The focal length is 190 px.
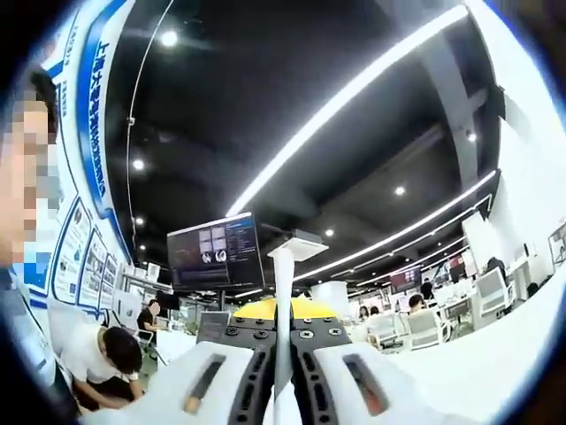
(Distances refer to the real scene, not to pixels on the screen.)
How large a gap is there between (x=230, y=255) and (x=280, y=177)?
6.494ft

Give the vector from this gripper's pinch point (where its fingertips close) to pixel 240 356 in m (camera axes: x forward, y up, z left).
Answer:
(-0.076, 0.004, 0.027)

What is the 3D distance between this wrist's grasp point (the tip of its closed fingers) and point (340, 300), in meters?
5.561

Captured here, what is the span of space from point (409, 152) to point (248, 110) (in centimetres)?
230.0

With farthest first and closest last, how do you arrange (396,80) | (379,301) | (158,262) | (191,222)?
(158,262) → (379,301) → (191,222) → (396,80)

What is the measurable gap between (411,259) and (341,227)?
12.205ft

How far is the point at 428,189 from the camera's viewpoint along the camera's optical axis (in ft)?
9.025

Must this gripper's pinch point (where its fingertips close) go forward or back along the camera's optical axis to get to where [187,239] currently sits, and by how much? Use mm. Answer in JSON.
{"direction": "forward", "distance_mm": 805}

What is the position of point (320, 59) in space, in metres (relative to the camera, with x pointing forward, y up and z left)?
(1.387, 1.585, -0.382)

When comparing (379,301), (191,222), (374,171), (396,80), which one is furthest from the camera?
(379,301)

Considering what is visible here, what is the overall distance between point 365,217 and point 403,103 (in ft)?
7.516

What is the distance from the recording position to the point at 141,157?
209.1cm

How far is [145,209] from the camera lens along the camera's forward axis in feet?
9.662

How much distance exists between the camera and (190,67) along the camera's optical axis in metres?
1.327

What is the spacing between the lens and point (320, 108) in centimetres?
139.9

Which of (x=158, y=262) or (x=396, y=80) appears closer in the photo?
(x=396, y=80)

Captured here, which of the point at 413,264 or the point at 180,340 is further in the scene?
the point at 413,264

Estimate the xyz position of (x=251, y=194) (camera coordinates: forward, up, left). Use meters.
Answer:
(2.300, 0.257, 0.395)

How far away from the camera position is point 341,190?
9.489 feet

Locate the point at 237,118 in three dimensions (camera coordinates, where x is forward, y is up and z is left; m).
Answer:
(1.931, 1.132, 0.536)

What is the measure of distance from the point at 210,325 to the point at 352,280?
540.4 centimetres

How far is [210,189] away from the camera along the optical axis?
274.8cm

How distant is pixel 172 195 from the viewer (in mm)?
2767

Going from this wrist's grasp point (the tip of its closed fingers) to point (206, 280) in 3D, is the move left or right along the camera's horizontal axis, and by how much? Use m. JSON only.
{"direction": "left", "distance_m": 0.405}

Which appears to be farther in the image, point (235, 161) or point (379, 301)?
point (379, 301)

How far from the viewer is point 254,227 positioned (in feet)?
2.778

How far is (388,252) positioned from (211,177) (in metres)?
4.924
